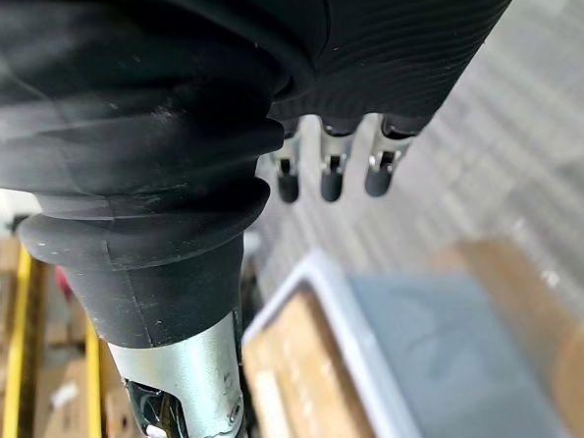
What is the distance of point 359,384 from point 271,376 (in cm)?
13.1

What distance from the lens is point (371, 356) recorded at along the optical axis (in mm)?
393

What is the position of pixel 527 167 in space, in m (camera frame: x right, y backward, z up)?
(0.426, -0.541, 0.093)

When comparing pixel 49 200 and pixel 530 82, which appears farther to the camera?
pixel 530 82

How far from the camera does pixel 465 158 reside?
63.5 centimetres

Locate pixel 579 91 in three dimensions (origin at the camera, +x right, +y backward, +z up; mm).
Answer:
(458, -474, 202)

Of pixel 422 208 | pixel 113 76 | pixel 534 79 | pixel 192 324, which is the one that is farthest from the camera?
pixel 422 208

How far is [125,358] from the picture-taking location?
0.237 feet

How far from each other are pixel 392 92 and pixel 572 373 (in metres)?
0.680

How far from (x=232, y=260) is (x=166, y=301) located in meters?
0.017

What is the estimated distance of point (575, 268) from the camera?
1.596 feet

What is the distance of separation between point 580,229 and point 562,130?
0.546ft

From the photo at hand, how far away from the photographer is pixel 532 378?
1.686ft

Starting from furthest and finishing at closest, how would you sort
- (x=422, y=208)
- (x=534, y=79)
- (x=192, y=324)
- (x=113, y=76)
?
(x=422, y=208) → (x=534, y=79) → (x=192, y=324) → (x=113, y=76)

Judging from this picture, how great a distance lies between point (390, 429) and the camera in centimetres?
33.8

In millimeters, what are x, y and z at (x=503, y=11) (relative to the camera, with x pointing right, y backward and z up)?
(49, -71, 48)

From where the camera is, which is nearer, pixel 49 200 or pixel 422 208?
pixel 49 200

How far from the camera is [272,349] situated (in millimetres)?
422

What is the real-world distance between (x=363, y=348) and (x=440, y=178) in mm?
462

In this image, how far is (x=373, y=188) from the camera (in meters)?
0.183

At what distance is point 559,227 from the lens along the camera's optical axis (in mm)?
504

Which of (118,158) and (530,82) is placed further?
(530,82)

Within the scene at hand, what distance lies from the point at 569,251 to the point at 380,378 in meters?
0.401
